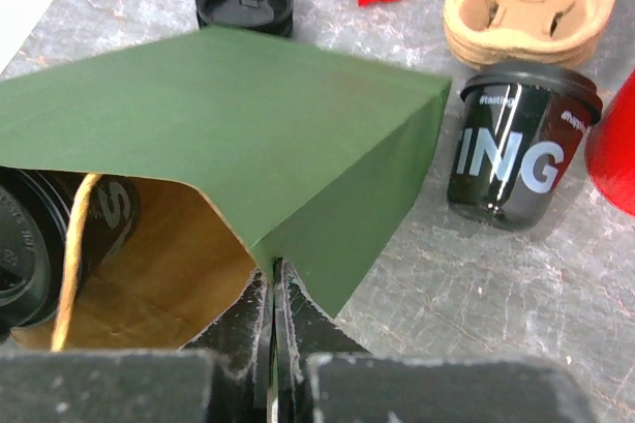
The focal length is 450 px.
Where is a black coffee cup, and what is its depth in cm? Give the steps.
Location: (533, 103)
Opposite edges: (494, 224), (543, 64)
Span in pixels = √((543 - 494)² + (224 - 64)²) = 167 px
Physical span ≈ 10.7 cm
Depth = focal length × physical span / span in pixels = 450 × 10.7 / 167 = 28.8 cm
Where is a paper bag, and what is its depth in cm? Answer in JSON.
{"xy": [268, 134], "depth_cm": 19.1}
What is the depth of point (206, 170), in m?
0.160
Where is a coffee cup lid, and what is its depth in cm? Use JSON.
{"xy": [545, 76], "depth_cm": 28.0}
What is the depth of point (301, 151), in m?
0.181
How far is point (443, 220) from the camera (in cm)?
36.2
